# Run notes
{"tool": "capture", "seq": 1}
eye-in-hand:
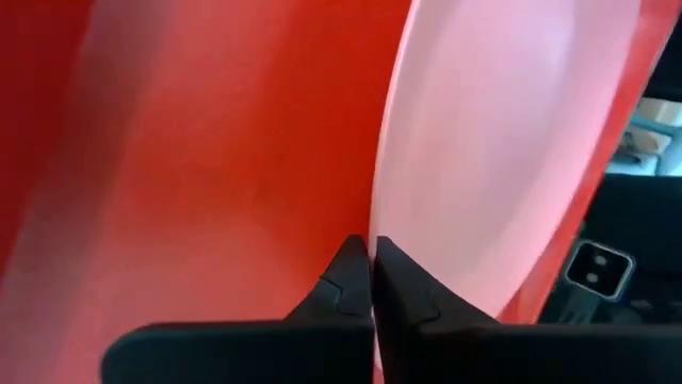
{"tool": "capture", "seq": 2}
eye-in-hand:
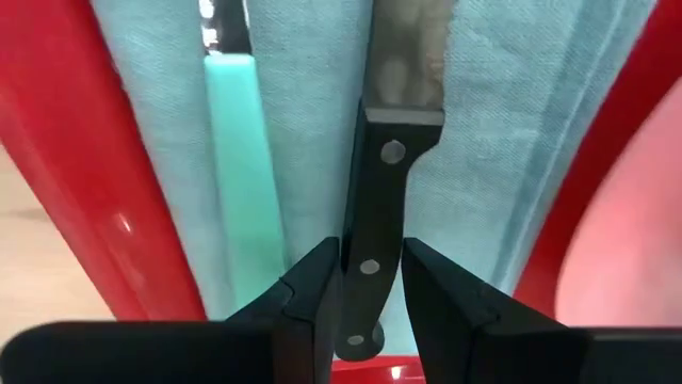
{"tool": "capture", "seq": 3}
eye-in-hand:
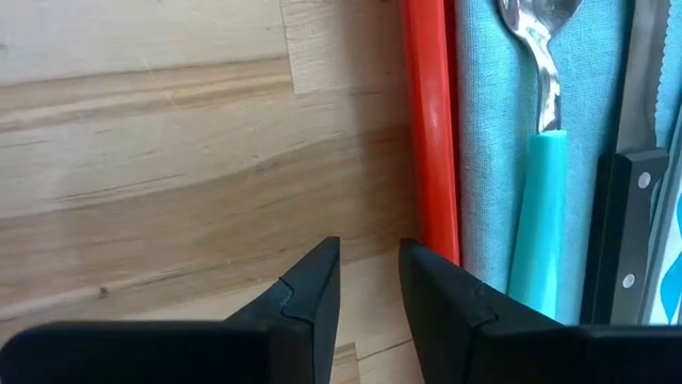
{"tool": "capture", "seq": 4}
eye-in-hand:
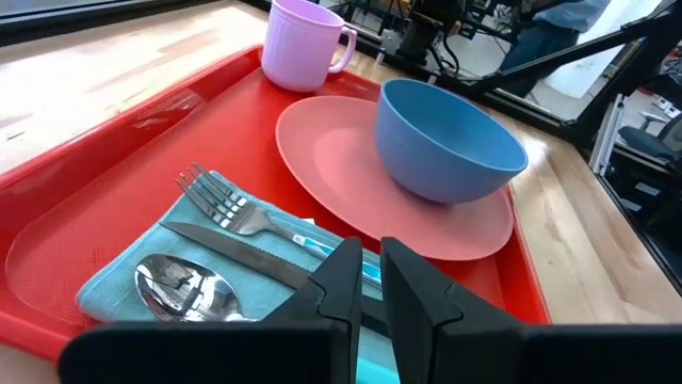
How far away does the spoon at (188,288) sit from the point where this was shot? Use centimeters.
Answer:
Looks like 18.0 cm.
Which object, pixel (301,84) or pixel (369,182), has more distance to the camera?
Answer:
I'd go with pixel (301,84).
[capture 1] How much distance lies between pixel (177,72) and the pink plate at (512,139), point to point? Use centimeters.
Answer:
Somewhere around 16.3 cm.
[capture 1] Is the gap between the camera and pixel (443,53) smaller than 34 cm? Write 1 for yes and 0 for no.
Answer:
1
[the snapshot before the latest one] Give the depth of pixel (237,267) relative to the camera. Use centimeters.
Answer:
I'd say 10.9 cm.
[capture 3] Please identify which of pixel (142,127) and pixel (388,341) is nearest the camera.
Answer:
It's pixel (142,127).
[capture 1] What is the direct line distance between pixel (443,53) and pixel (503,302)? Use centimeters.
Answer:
17.1 cm
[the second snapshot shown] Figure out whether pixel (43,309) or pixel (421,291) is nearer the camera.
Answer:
Pixel (421,291) is closer.
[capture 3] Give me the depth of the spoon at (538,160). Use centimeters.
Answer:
Close to 10.9 cm.
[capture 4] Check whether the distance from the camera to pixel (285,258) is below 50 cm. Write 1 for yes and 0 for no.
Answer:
1
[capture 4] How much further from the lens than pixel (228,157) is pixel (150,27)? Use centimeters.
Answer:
Pixel (150,27) is farther by 15.4 cm.
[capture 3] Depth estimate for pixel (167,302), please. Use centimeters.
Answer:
Looks like 10.5 cm.
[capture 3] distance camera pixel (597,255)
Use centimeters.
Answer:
Somewhere near 13.1 cm.
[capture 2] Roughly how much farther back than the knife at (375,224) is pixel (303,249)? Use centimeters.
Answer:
Around 2.0 cm deeper.
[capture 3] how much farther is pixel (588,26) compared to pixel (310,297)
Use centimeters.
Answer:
Pixel (588,26) is 4.4 cm farther back.
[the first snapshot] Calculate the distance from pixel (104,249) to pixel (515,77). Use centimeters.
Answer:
Around 18.3 cm, point to point.
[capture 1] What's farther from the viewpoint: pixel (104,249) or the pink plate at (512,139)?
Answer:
Looks like the pink plate at (512,139).
